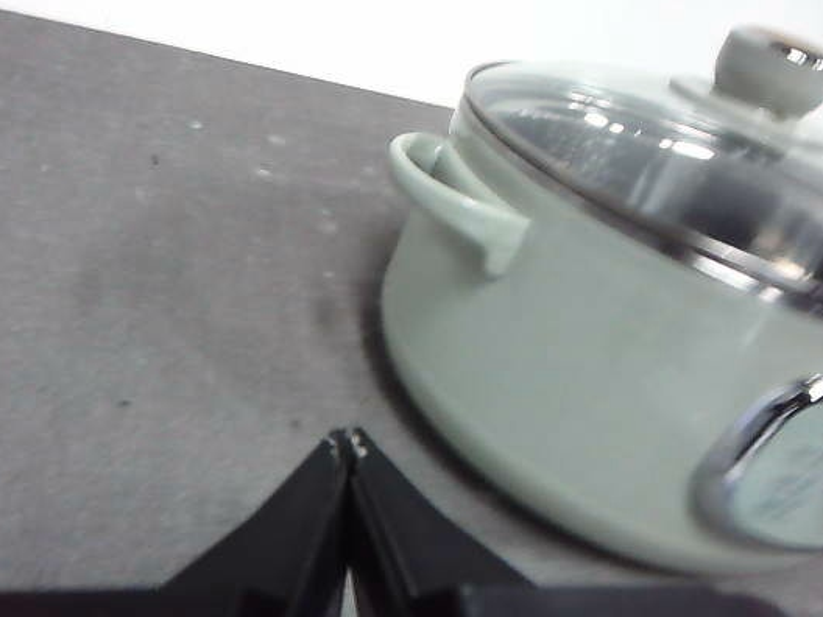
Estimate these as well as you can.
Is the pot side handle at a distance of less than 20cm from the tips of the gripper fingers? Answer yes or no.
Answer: yes
